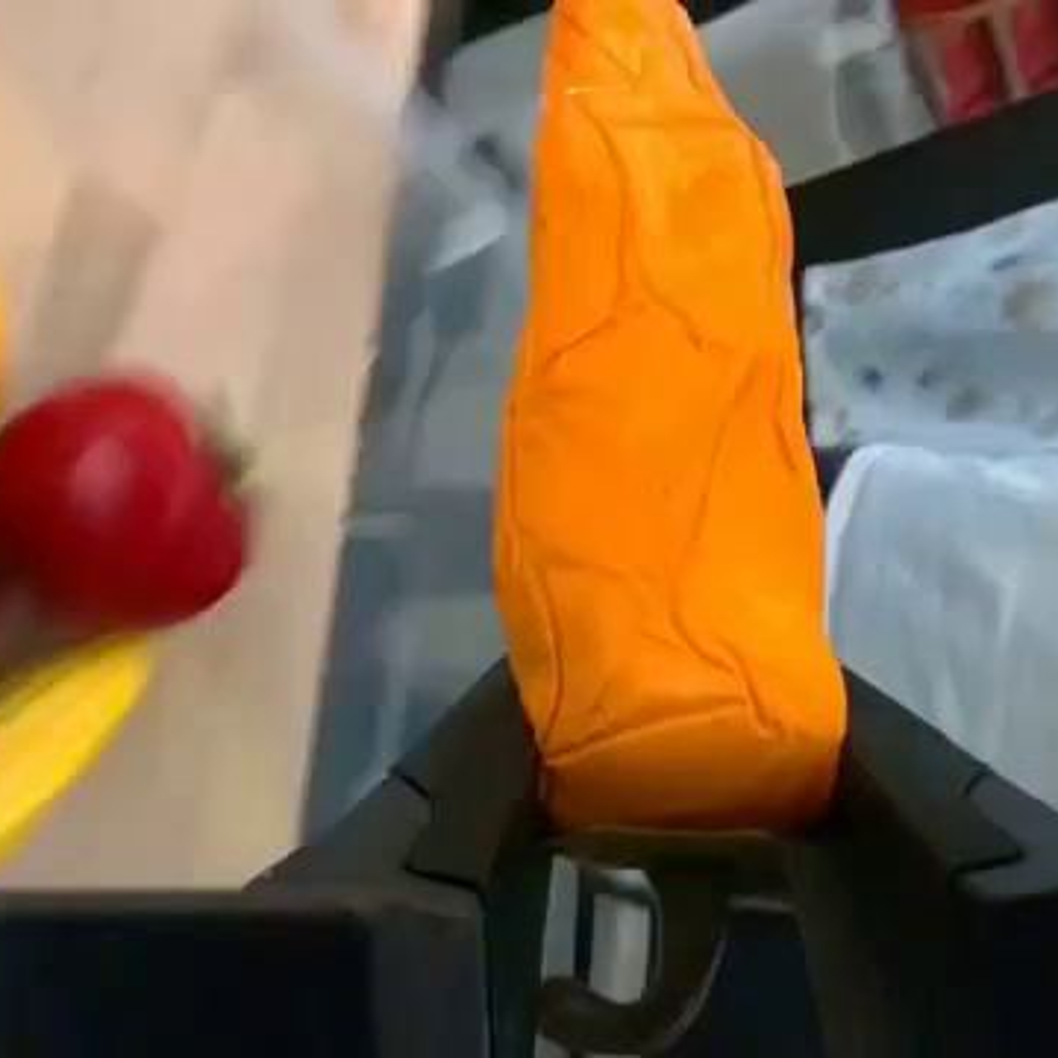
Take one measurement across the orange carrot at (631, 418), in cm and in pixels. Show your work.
Real span: about 2.8 cm
Endpoints: (499, 434), (800, 399)
Span in the image = sqrt((800 - 499)^2 + (434 - 399)^2) = 303 px
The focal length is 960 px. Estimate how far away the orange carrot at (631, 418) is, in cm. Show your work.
Depth = focal length * real span / span in the image = 960 * 2.8 / 303 = 8.9 cm
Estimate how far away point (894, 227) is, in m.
2.501
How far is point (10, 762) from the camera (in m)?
0.229
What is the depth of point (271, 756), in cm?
34.3
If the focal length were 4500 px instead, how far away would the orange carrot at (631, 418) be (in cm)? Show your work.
Depth = focal length * real span / span in the image = 4500 * 2.8 / 303 = 41.6 cm
